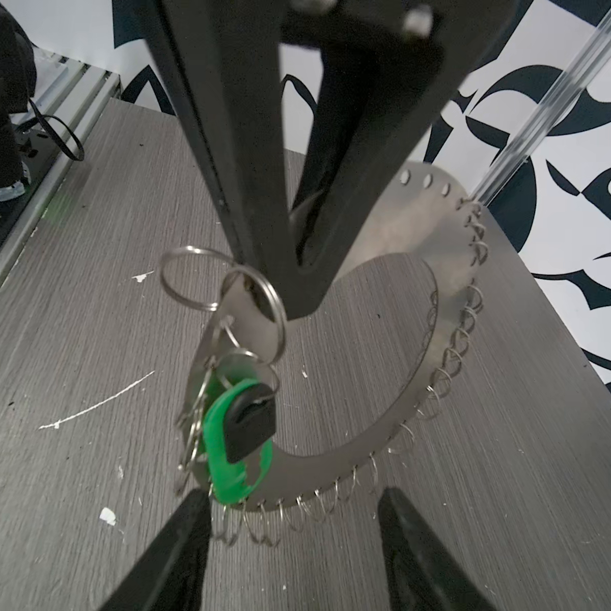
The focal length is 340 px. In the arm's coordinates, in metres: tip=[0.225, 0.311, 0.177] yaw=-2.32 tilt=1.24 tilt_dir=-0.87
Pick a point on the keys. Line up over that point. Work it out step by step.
Keys: at (241, 439)
Spot straight below the gripper: (205, 585)
Error right in the image ~ -0.016 m (measured in the arm's xy plane; from this camera angle, the point appears right of the landing spot)
Error up in the image ~ 0.015 m
Image right, in the arm's axes = (cos(yaw), sin(yaw)) = (cos(-2.32), sin(-2.32)) = (-0.681, -0.732)
Image up, in the arm's axes = (-sin(yaw), cos(yaw)) = (0.732, -0.681)
Move = error right * image right + error up * image up = -0.016 * (-0.681, -0.732) + 0.015 * (0.732, -0.681) = (0.022, 0.001) m
New position = tip + move = (0.225, 0.311) + (0.022, 0.001) = (0.247, 0.312) m
Length of the move = sqrt(0.022**2 + 0.001**2) = 0.022 m
Already lined up (within 0.02 m)? 0.022 >= 0.02, so no
